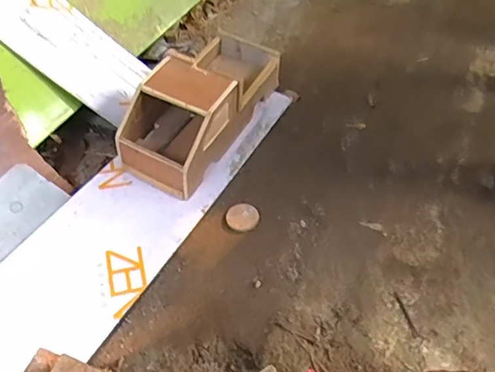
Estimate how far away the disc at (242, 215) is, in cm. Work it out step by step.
Endpoints: (225, 217), (259, 217)
Actual span ≈ 6.7 cm
Span in pixels = 259 − 225 = 34 px
Focal length ≈ 500 px
Depth = focal length × actual span / span in pixels = 500 × 6.7 / 34 = 98.5 cm
